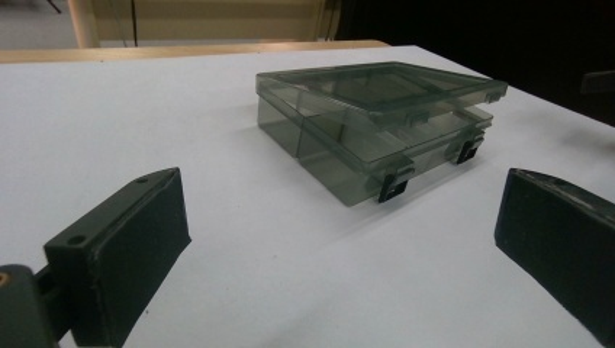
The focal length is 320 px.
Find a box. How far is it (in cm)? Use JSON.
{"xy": [376, 121], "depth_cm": 21.7}
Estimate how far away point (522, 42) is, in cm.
90.5
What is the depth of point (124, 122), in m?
0.261
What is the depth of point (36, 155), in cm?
21.2
